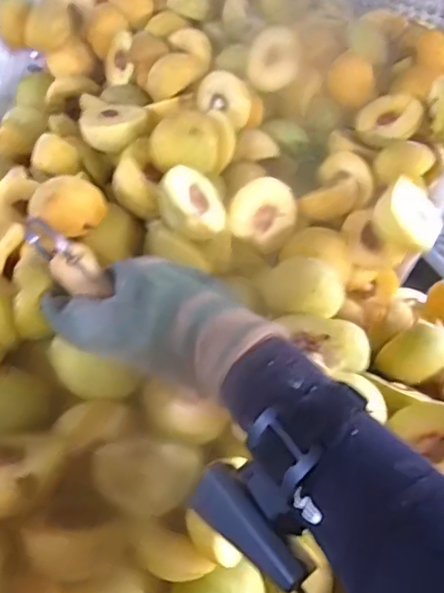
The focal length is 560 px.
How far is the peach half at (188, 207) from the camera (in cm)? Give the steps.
Edges: (192, 168), (192, 239)
True size ~ 5.9 cm
Size in the image = 239 - 168 = 71 px
Depth = focal length * true size / size in the image = 560 * 5.9 / 71 = 46.5 cm
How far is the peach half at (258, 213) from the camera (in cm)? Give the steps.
Edges: (262, 176), (262, 251)
True size ~ 6.7 cm
Size in the image = 251 - 176 = 75 px
Depth = focal length * true size / size in the image = 560 * 6.7 / 75 = 50.0 cm
